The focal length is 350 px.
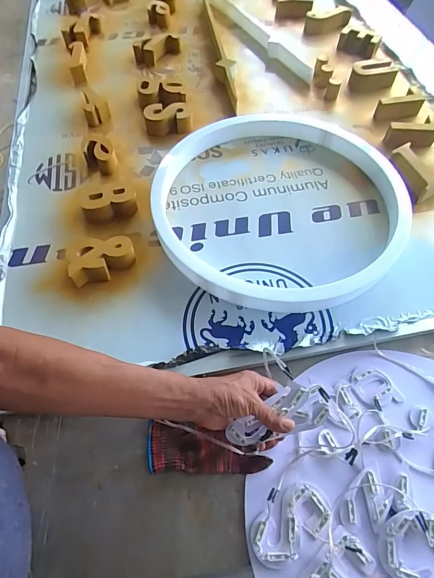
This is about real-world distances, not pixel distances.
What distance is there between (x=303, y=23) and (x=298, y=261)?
1.013 m

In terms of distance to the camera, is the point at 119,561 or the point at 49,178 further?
the point at 49,178

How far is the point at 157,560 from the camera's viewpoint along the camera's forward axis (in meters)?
0.446

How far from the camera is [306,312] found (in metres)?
0.593

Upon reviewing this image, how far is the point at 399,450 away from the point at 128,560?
0.397 meters

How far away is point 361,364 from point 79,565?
48.9 cm

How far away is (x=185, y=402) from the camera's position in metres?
0.412

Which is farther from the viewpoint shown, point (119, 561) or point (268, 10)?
point (268, 10)

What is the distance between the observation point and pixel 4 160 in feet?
6.154

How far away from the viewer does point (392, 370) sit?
0.559m

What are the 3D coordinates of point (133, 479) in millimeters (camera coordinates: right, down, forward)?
(-118, 271, 492)

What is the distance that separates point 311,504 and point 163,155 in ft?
2.396

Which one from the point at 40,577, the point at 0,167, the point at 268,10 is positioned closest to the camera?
the point at 40,577

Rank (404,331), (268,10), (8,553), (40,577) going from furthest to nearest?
(268,10) → (404,331) → (40,577) → (8,553)

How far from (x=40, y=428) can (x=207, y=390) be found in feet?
0.932

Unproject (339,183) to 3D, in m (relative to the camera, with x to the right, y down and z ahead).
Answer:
(0.273, -0.234, 0.770)

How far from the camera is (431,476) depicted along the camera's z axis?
48.1 cm

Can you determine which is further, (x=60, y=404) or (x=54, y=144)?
(x=54, y=144)

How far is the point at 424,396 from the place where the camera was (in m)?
0.540

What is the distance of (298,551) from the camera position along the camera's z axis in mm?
438

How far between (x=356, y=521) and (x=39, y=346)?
1.467ft

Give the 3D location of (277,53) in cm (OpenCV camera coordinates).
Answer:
(17.5, -67.8, 100.0)

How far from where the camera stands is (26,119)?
2.894 ft
